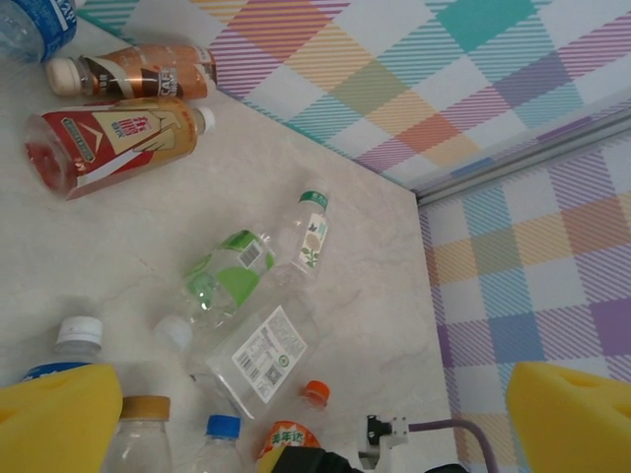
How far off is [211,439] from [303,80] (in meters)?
0.456

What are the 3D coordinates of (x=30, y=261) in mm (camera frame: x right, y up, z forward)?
(-229, -19, 313)

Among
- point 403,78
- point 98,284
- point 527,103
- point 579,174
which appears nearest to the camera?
point 98,284

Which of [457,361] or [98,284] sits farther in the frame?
[457,361]

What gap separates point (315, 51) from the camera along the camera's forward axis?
0.497 meters

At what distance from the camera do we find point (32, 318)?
0.303 metres

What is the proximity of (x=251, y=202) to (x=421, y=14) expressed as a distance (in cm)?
30.7

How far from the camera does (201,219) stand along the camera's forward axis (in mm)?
445

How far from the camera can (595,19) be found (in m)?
0.479

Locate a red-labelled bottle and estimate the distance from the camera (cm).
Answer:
(119, 138), 32.9 cm

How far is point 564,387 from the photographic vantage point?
0.075 meters

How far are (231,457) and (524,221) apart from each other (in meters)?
0.687

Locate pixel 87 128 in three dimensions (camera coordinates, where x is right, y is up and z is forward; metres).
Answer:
(-0.180, 0.089, 0.311)

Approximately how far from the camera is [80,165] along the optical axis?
0.990 feet

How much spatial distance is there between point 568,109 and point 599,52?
131 millimetres

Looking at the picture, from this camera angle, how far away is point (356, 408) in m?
0.540

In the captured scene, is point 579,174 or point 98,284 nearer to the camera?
point 98,284

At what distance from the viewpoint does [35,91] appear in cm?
35.3

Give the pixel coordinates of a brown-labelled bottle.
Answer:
(149, 72)
